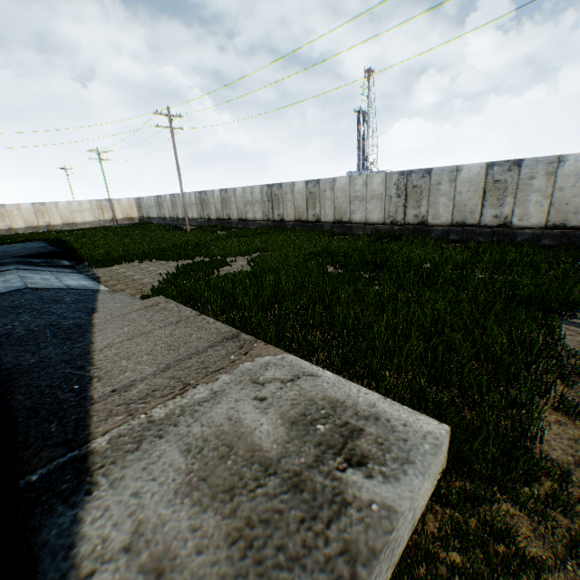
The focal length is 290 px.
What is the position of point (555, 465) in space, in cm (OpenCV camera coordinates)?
(265, 175, 290)

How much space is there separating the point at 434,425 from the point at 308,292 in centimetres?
551

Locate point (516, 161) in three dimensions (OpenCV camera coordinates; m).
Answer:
(9.80, -5.56, 12.57)

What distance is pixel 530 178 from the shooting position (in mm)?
12398

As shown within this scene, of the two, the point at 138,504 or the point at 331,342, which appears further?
the point at 331,342

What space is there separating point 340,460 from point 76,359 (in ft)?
14.2

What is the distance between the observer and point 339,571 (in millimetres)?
1835

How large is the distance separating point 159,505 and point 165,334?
330 cm

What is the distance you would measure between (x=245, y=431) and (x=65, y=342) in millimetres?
4235

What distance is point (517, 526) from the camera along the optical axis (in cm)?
239

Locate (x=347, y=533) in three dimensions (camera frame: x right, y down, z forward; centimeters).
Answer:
(40, 171, 204)

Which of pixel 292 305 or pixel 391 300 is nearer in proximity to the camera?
pixel 391 300

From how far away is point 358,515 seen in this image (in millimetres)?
2145

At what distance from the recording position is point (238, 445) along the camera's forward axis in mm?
2811

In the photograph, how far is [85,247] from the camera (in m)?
19.2

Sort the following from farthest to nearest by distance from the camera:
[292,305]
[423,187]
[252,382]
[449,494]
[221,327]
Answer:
[423,187] > [292,305] > [221,327] > [252,382] > [449,494]

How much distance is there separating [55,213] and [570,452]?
49.1 m

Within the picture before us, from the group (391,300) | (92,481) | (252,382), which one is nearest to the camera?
(92,481)

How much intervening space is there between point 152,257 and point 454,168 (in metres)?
16.1

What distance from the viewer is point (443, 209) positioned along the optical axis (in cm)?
1503

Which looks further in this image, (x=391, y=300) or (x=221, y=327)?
(x=391, y=300)

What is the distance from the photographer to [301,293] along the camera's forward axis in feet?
27.7

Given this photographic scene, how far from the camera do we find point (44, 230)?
119 feet
